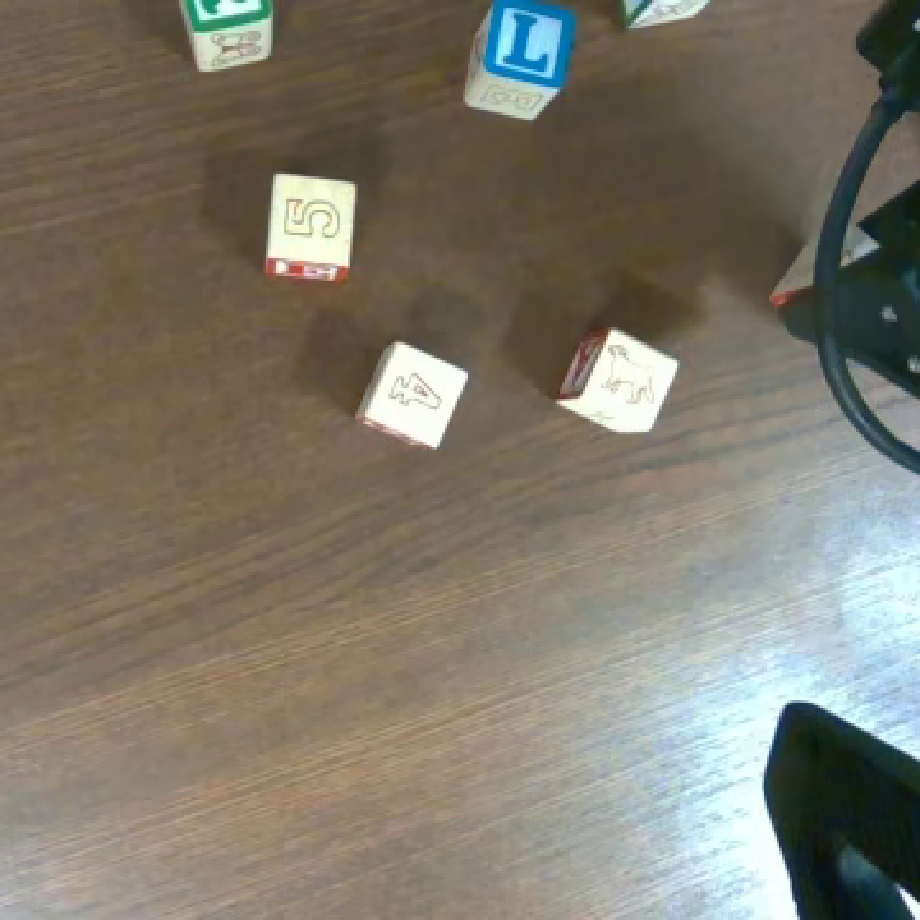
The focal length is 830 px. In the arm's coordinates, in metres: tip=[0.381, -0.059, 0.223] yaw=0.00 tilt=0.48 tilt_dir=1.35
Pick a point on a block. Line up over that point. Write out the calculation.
Block: at (407, 407)
Where the gripper would land: (298, 554)
Offset right in the image ≈ 0.038 m
Offset up in the image ≈ 0.056 m
Image right, in the arm's axes = (cos(yaw), sin(yaw)) = (cos(0.00), sin(0.00)) = (1.000, 0.000)
Image up, in the arm's axes = (-sin(yaw), cos(yaw)) = (0.000, 1.000)
Move = offset right × image right + offset up × image up = 0.038 × (1.000, 0.000) + 0.056 × (0.000, 1.000) = (0.038, 0.056) m
New position = tip + move = (0.381, -0.059) + (0.038, 0.056) = (0.419, -0.003) m
Length of the move = √(0.038² + 0.056²) = 0.068 m
Lined up before the move (within 0.02 m)? 0.068 ≥ 0.02, so no
